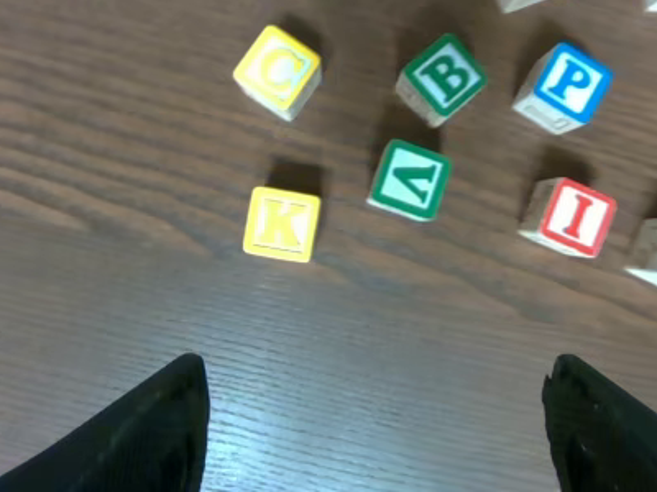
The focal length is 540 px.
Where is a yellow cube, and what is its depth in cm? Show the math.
Position in the image: (280, 68)
Edge pixels: (248, 51), (310, 94)
Size in the image = √((310 - 248)² + (94 - 51)²) = 75 px
Real size ≈ 3.4 cm
Distance from the camera = focal length × real size / size in the image = 540 × 3.4 / 75 = 24.5 cm
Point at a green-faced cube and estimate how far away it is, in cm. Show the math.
Position in the image: (411, 177)
Edge pixels: (399, 214), (422, 147)
Size in the image = √((422 - 399)² + (214 - 147)²) = 71 px
Real size ≈ 3.2 cm
Distance from the camera = focal length × real size / size in the image = 540 × 3.2 / 71 = 24.3 cm
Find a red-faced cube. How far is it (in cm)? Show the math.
Position in the image: (569, 215)
Edge pixels: (555, 248), (581, 186)
Size in the image = √((581 - 555)² + (248 - 186)²) = 67 px
Real size ≈ 3.1 cm
Distance from the camera = focal length × real size / size in the image = 540 × 3.1 / 67 = 25.0 cm
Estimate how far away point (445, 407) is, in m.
0.269
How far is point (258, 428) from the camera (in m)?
0.262
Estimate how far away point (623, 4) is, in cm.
28.6
